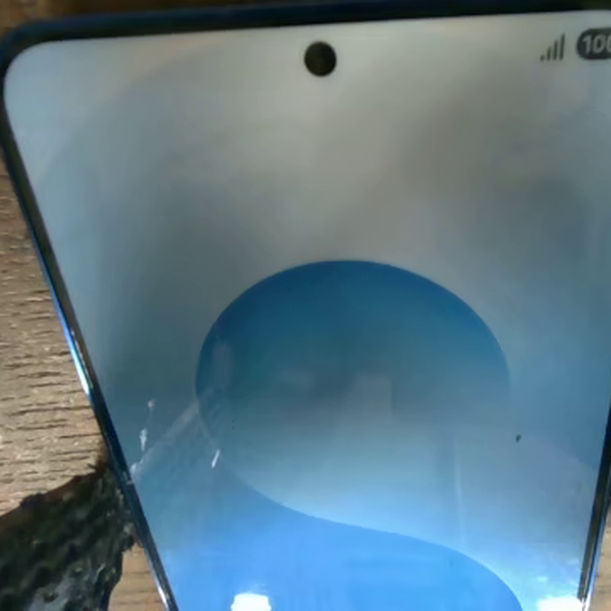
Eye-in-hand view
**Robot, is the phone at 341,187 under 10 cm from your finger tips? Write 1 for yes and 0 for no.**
1

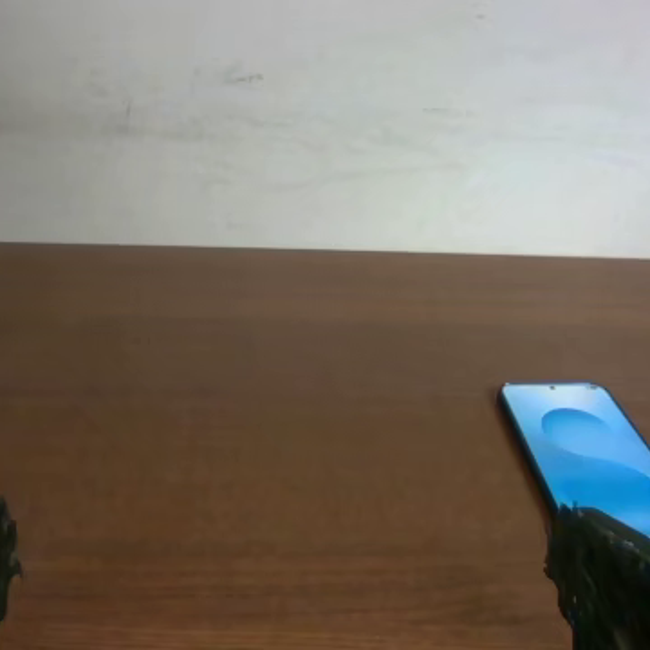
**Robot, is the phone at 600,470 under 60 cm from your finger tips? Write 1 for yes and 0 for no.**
1

